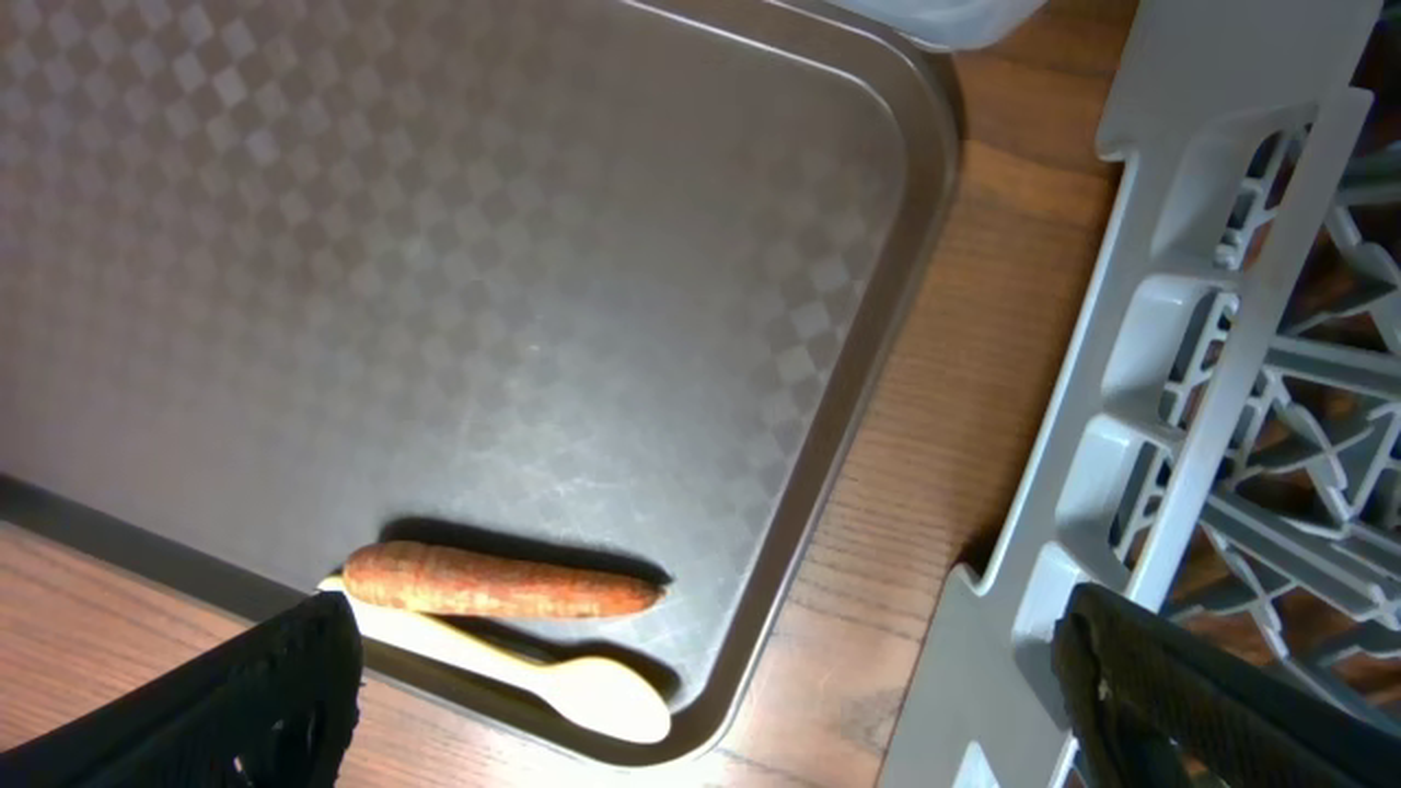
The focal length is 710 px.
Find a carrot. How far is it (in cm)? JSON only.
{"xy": [410, 576], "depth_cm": 27.5}
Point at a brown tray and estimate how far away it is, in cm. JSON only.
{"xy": [465, 259], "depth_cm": 27.3}
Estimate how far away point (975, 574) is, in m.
0.26
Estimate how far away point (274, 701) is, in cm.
7.7
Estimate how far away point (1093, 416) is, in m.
0.20
